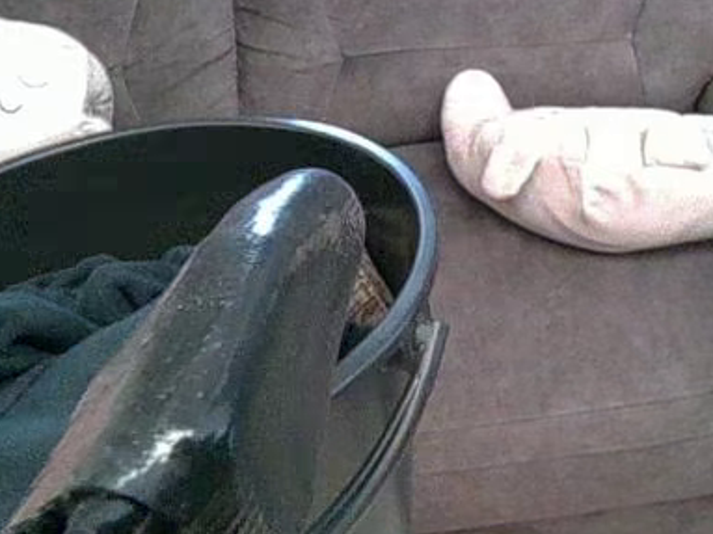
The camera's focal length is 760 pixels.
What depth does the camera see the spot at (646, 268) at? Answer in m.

Approximately 0.782 m.

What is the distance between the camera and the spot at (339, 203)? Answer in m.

It's roughly 0.096 m from the lens.

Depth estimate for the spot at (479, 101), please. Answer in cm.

It's about 95.9 cm away.

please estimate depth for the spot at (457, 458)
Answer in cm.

75.3 cm from the camera.

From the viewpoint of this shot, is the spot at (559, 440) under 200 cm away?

yes

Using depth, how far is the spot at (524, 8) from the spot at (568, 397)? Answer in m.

Roughly 0.563 m.

